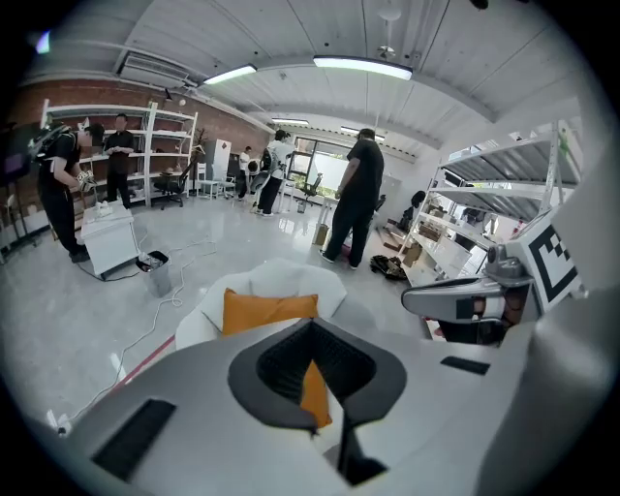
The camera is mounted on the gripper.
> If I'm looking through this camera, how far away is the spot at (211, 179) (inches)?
125.7 in
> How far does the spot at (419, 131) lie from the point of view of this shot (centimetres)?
238.5 cm
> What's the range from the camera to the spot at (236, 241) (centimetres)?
176.3 cm
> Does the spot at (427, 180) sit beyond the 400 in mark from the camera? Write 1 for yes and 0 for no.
0
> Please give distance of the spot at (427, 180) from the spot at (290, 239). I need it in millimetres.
5043 mm
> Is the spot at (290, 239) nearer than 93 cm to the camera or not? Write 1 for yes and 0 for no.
0
